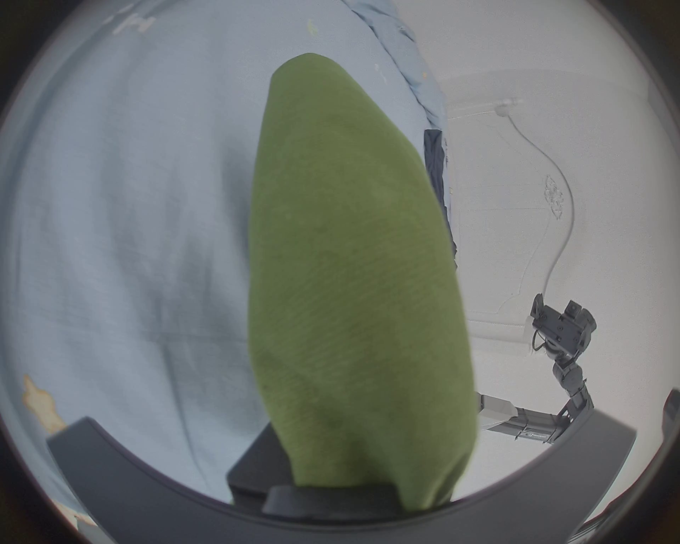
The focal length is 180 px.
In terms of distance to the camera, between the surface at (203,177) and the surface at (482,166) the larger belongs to the surface at (482,166).
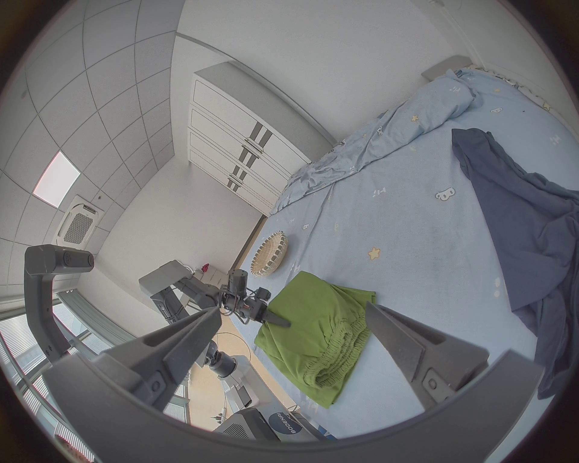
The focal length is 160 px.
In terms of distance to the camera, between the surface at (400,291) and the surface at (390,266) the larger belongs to the surface at (390,266).
